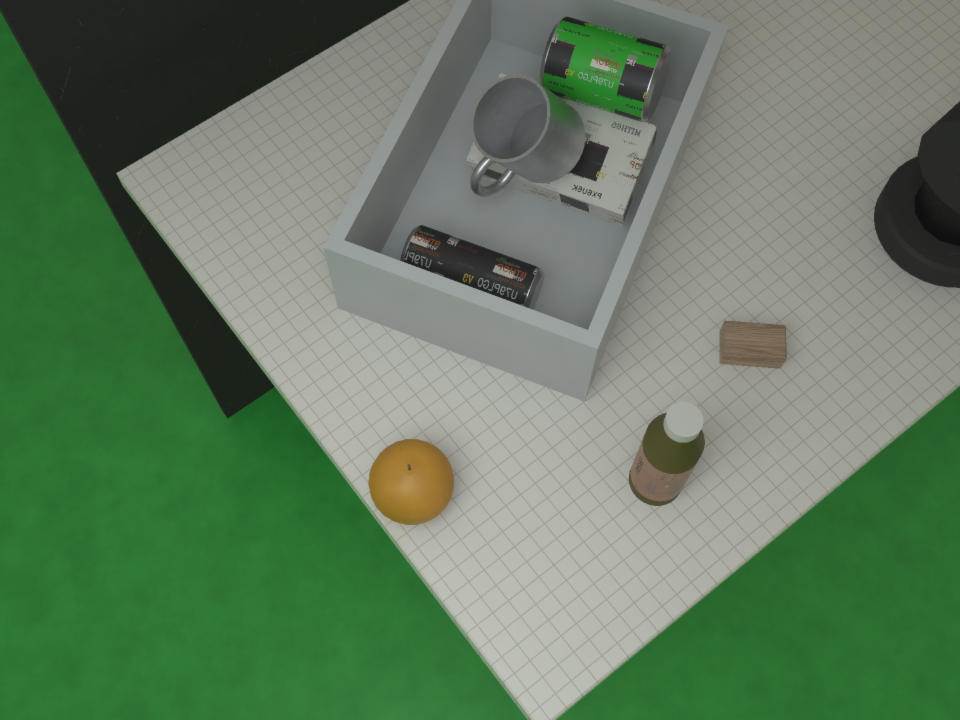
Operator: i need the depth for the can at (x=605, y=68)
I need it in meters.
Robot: That's 1.040 m.
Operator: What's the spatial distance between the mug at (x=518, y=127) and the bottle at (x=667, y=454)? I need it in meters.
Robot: ~0.372 m
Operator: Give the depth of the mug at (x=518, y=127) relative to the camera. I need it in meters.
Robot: It's roughly 1.095 m from the lens.
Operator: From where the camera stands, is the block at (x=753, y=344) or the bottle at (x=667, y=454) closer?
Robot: It's the bottle.
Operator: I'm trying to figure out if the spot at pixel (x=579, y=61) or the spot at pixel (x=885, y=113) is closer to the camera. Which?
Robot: That's the spot at pixel (x=579, y=61).
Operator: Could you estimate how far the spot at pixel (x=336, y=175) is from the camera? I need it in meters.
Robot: I'd estimate 1.169 m.
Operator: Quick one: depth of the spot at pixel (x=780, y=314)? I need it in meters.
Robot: Depth: 1.106 m.
